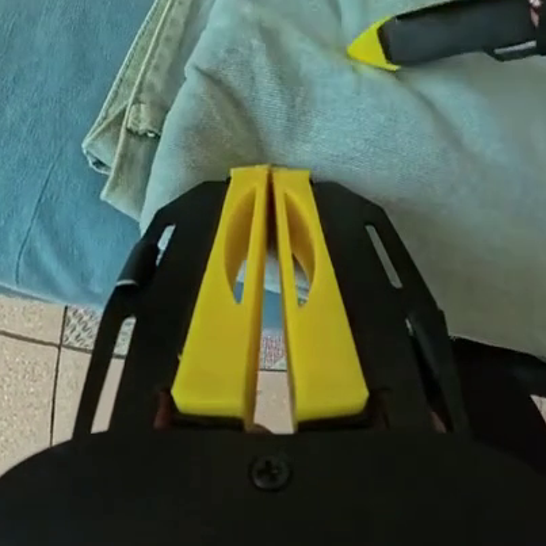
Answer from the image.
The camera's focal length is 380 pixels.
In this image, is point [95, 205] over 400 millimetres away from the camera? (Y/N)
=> N.
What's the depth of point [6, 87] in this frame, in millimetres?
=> 157
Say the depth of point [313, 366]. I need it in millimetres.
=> 74
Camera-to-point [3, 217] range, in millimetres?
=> 160
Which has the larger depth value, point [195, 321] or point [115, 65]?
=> point [115, 65]
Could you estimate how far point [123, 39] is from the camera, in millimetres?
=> 178
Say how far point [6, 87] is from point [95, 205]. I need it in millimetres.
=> 87
